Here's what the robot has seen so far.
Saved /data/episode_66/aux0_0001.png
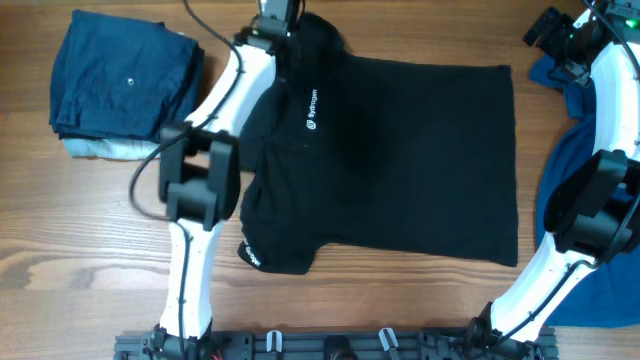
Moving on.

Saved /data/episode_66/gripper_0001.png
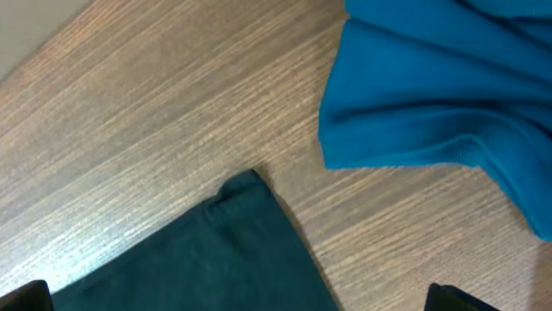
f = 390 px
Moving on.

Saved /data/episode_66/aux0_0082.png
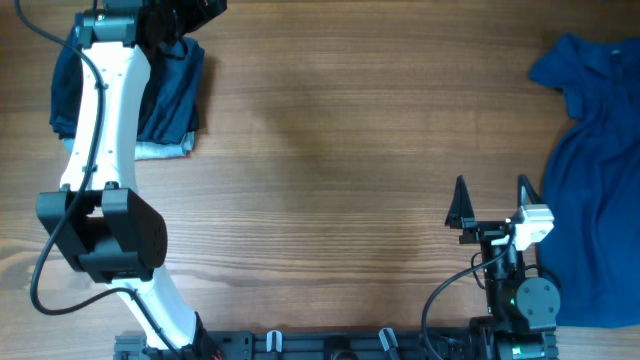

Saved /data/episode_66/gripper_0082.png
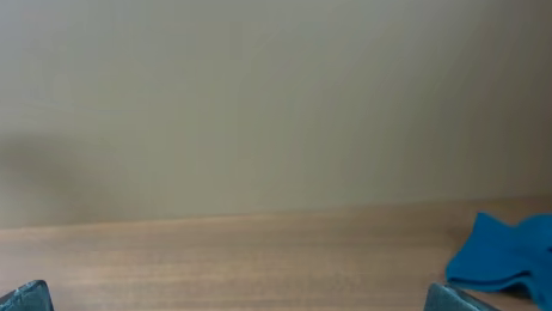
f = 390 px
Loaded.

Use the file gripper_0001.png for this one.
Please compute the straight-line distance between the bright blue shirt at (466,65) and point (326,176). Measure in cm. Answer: Looks like 10.0 cm.
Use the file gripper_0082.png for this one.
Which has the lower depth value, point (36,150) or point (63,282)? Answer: The nearer one is point (63,282).
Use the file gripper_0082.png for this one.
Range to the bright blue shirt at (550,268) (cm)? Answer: Approximately 43.6 cm.
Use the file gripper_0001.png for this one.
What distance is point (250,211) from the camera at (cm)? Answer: Somewhere near 25.6 cm.
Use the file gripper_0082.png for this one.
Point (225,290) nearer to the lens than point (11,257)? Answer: yep
